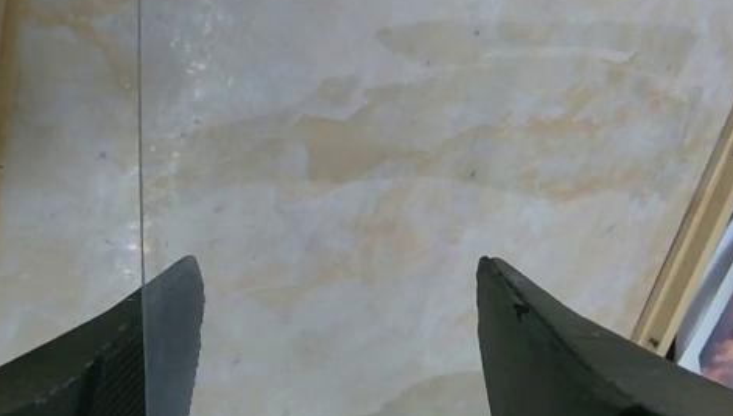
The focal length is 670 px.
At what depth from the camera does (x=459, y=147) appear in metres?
0.258

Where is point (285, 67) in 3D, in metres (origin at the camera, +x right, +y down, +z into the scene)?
(-0.024, -0.041, 0.197)

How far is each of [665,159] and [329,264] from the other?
0.213 meters

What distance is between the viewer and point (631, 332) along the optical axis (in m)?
0.428

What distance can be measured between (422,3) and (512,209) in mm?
111

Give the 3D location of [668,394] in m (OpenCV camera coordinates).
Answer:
(0.034, 0.021, 0.078)

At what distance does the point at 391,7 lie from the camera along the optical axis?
8.30 inches

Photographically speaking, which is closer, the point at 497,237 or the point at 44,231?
the point at 44,231

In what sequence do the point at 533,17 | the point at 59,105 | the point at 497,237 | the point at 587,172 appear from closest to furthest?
1. the point at 59,105
2. the point at 533,17
3. the point at 497,237
4. the point at 587,172

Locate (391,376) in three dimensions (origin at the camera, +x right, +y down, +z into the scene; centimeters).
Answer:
(1.0, 7.2, 29.2)

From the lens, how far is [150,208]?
189 millimetres

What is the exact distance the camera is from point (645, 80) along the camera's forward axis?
317 mm

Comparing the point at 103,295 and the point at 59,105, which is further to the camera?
the point at 103,295

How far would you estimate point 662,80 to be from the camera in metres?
0.326

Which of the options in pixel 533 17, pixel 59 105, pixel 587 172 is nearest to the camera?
pixel 59 105

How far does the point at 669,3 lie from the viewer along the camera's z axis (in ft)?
0.993

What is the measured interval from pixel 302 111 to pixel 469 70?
70 millimetres

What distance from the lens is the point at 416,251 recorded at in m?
0.268

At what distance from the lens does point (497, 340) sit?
130 millimetres

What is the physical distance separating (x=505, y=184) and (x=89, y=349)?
0.711 feet

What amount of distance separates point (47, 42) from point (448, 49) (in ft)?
0.431
